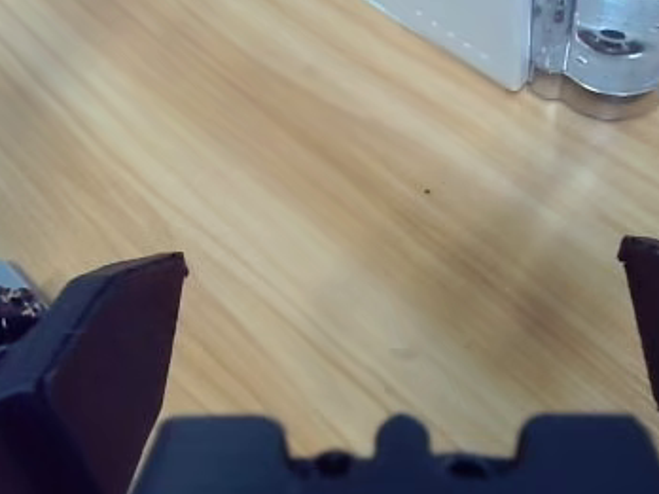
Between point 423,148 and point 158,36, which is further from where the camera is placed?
point 158,36

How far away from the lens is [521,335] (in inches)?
10.75

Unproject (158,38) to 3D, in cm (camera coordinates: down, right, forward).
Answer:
(-13.9, -11.4, 40.5)

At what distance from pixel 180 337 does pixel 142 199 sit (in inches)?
3.71

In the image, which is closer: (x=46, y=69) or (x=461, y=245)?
(x=461, y=245)

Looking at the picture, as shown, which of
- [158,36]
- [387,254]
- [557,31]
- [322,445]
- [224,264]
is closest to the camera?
[557,31]

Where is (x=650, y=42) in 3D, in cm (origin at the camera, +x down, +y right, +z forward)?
(-9.0, 14.0, 23.7)

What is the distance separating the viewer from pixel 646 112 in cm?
28.5

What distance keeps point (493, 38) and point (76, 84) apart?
285mm

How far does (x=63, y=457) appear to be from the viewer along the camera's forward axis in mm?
81

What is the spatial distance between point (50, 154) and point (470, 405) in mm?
318

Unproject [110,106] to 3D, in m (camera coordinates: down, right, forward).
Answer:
(-0.092, -0.143, 0.399)

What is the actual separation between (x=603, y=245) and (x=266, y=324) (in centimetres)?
18.6

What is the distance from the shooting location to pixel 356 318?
302 millimetres

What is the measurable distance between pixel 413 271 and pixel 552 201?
8.3 cm

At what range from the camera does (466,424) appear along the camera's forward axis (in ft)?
0.878

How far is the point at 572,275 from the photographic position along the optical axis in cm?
27.4

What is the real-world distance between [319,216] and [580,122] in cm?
15.4

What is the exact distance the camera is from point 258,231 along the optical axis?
1.106ft

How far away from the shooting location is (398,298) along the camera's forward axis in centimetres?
29.9

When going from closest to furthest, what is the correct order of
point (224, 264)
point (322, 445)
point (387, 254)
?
point (322, 445), point (387, 254), point (224, 264)

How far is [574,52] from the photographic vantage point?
263 millimetres

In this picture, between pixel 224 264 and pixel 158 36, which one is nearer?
pixel 224 264
